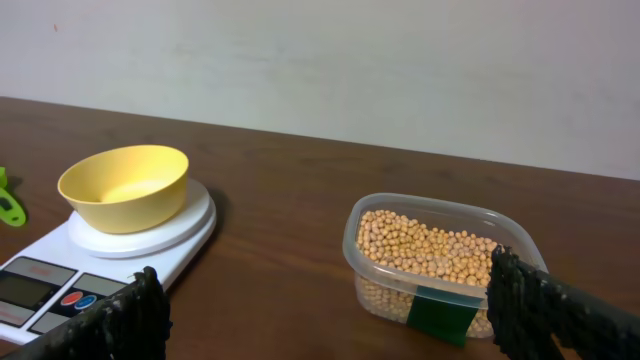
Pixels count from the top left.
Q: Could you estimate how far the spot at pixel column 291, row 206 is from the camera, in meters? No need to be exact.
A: Approx. 0.43 m
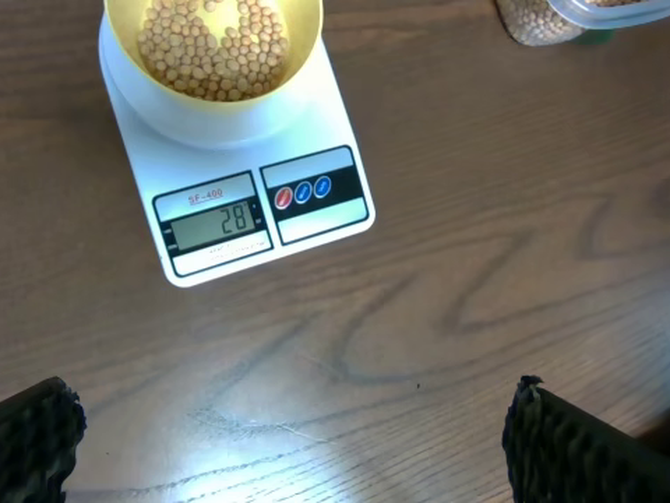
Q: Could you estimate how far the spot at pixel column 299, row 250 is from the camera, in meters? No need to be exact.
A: Approx. 0.32 m
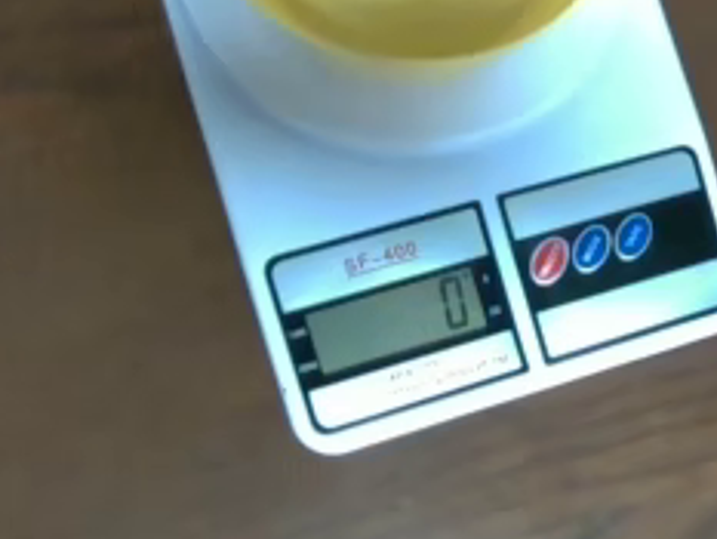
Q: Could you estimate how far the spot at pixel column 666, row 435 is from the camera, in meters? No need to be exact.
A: Approx. 0.32 m
